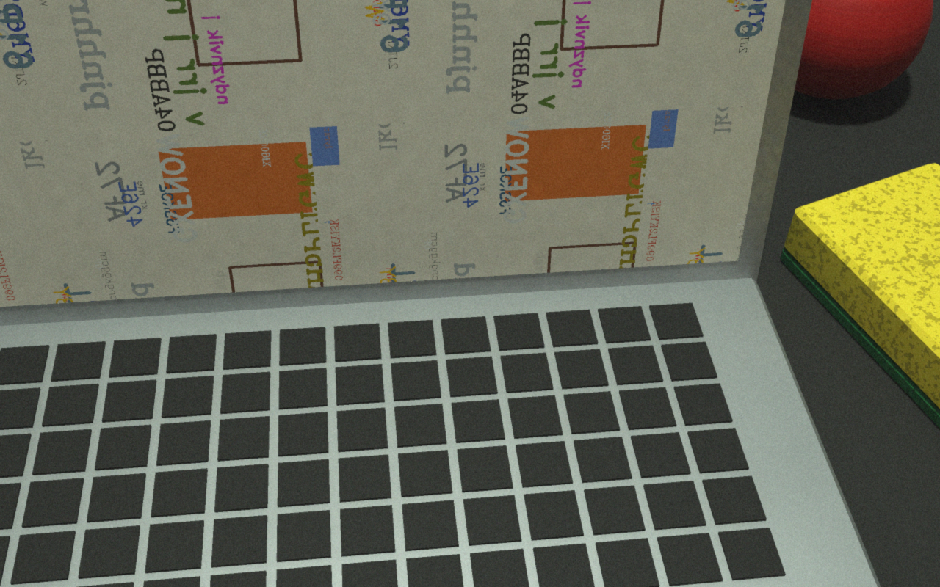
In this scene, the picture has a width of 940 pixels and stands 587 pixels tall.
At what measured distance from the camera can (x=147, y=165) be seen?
356mm

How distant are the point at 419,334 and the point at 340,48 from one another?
4.11 inches

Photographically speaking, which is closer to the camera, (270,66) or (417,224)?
(270,66)

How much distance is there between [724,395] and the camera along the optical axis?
0.373 metres

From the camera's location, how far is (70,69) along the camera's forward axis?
1.094 ft

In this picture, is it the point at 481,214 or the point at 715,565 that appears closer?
the point at 715,565

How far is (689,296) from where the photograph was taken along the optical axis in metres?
0.405

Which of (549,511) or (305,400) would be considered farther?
(305,400)

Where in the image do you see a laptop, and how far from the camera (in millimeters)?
(402, 297), 399 millimeters

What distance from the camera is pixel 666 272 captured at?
406mm

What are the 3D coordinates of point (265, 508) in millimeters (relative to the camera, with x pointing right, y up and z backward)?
(-63, -66, -337)

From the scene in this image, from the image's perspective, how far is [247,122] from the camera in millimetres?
351

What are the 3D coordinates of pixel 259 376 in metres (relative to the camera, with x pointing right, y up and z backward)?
(-0.071, -0.028, -0.372)

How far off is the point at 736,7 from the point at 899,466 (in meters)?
0.161

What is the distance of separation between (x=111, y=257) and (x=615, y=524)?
19.0 centimetres

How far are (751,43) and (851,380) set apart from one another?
127 millimetres

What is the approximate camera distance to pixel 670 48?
13.84 inches

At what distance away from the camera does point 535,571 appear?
0.325m
